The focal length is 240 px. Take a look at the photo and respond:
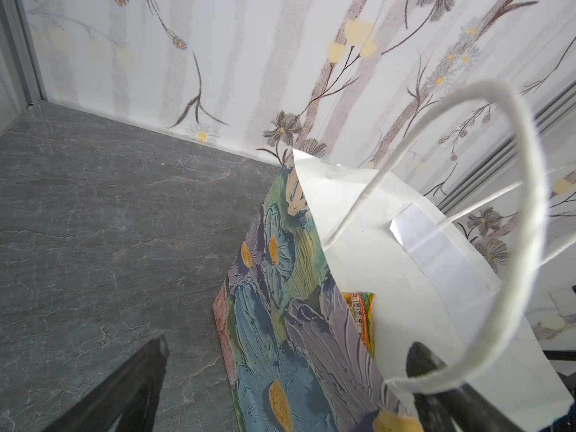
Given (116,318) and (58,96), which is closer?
(116,318)

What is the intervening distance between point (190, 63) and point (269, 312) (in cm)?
50.3

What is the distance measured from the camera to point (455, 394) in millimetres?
69

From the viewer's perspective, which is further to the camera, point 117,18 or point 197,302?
point 117,18

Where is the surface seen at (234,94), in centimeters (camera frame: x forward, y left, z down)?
(54.1, 12.1, -25.6)

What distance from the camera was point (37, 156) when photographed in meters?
0.380

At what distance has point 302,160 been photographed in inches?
6.89

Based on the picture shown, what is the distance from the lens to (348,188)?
21.7cm

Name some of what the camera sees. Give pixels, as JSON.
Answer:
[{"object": "white cord handle", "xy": [475, 91]}]

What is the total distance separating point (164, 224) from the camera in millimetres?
398

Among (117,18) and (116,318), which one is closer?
(116,318)

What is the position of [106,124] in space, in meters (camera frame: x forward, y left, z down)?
(0.480, 0.365, -0.173)

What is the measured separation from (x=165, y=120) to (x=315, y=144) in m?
0.378

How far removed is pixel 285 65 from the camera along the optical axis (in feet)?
1.702

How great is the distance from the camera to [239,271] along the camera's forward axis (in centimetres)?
25.0

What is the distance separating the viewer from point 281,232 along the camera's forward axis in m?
0.169

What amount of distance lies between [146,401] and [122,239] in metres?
0.337

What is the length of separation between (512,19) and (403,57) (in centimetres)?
24.0
